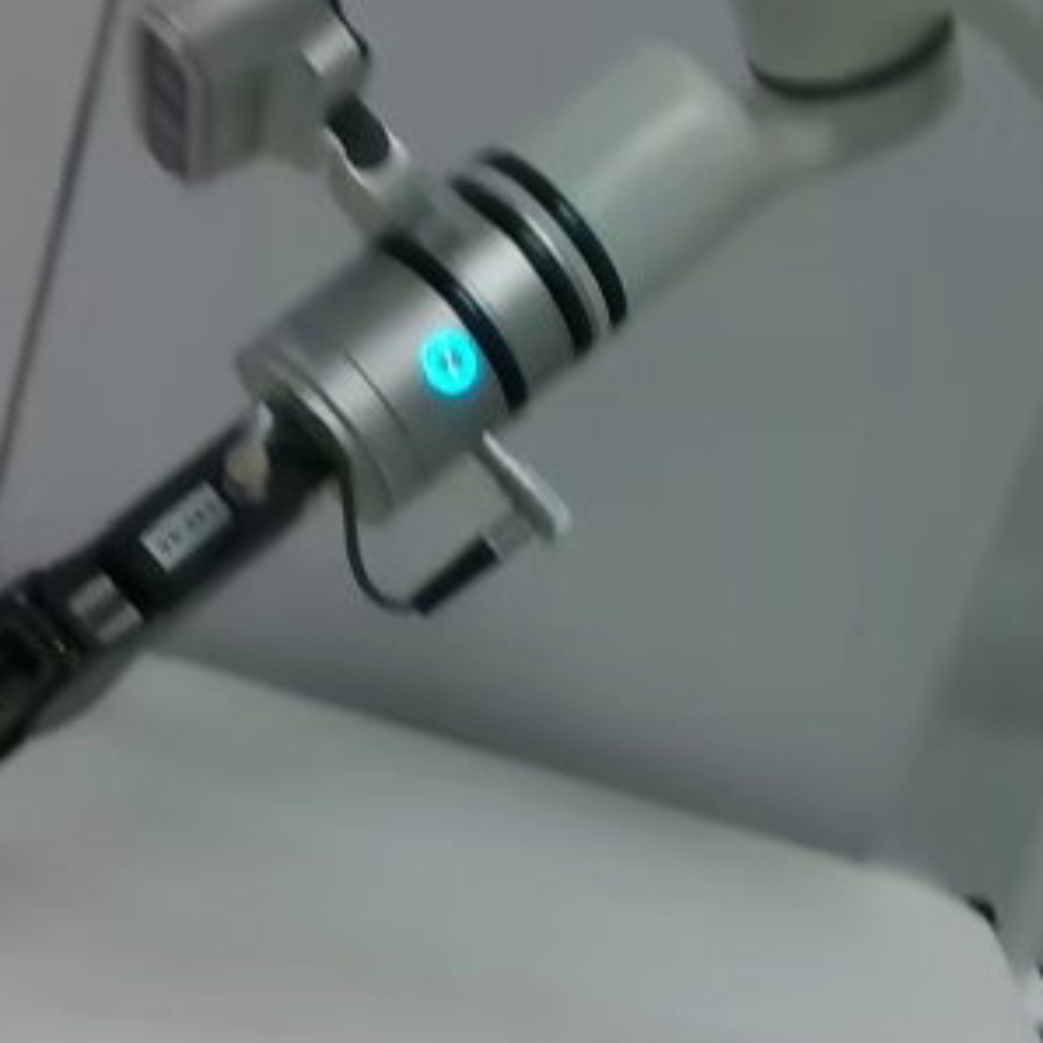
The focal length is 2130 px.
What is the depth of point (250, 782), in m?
0.73
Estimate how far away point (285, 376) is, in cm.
52.3
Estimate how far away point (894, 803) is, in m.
0.86
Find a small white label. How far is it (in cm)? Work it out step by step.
Pixel: (201, 512)
Opposite edges: (155, 556), (220, 498)
Apparent size = sqrt((220 - 155)^2 + (556 - 498)^2) = 87 px
Real size ≈ 2.2 cm
Distance from the camera = focal length * real size / apparent size = 2130 * 2.2 / 87 = 53.9 cm
